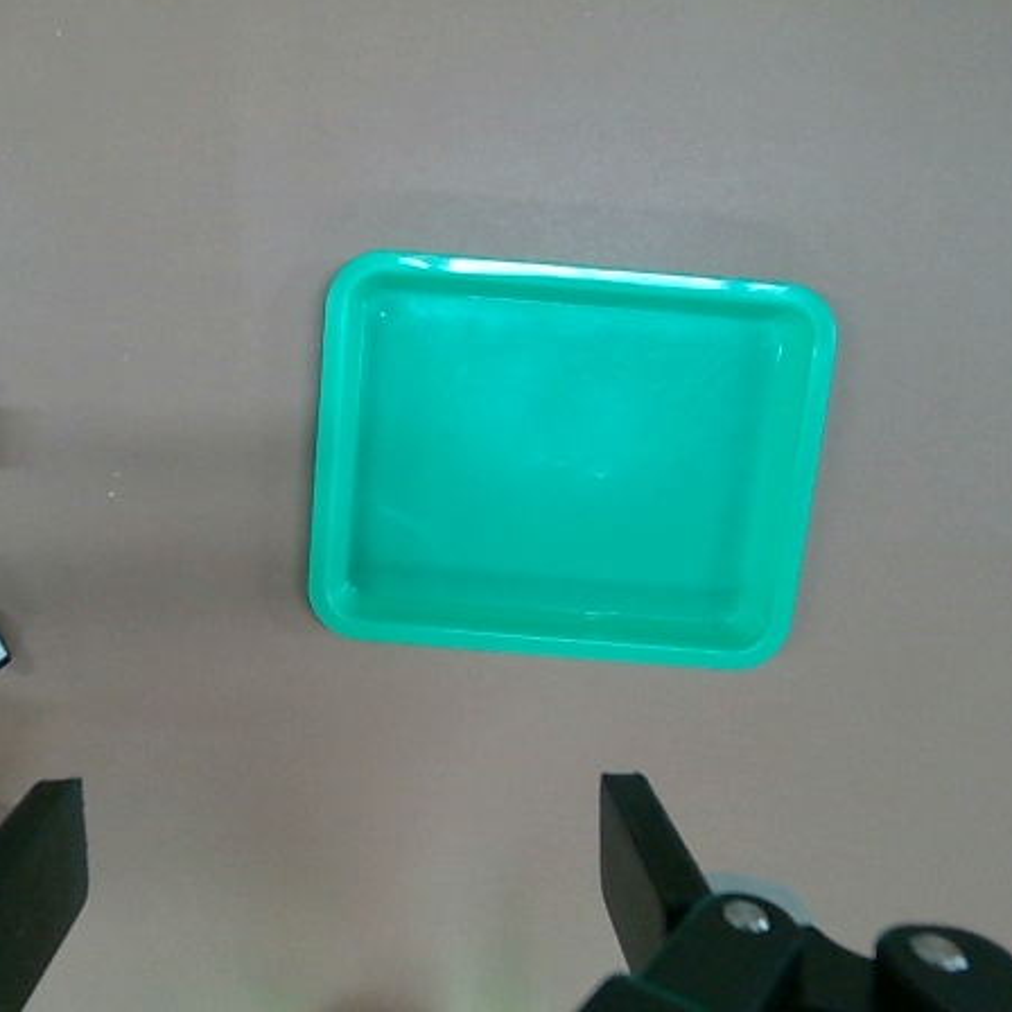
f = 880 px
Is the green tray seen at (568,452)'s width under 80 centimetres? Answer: yes
